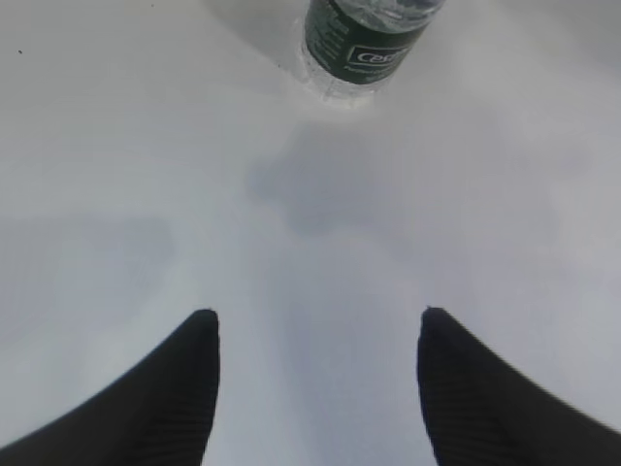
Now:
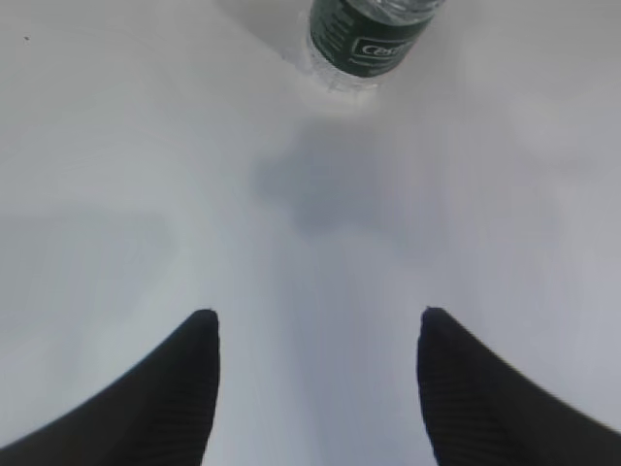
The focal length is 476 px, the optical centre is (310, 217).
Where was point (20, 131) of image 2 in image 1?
[14, 143]
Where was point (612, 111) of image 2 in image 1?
[609, 115]
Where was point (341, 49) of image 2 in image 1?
[336, 56]
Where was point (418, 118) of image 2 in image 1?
[415, 125]
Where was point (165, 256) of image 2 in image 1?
[161, 268]
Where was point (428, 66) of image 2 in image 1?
[424, 72]
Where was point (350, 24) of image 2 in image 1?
[345, 32]
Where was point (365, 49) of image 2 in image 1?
[361, 56]
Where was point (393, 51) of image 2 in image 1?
[389, 58]
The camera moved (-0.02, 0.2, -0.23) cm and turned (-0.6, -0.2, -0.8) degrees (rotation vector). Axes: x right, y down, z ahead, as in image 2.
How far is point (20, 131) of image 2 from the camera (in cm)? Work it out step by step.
Same point in image 1: (14, 143)
Lens distortion: small
Corrected for the turn = (14, 143) rotated by (0.6, 0.2, 0.8) degrees = (17, 134)
Parallax in x = 17 - 20 = -3 px, too small to triangulate
Estimated depth ≈ 22.9 cm
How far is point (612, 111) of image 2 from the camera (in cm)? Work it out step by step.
Same point in image 1: (609, 115)
Lens distortion: small
Corrected for the turn = (609, 115) rotated by (0.6, 0.2, 0.8) degrees = (613, 114)
Parallax in y = 114 - 111 = 3 px, too small to triangulate
Estimated depth ≈ 28.9 cm
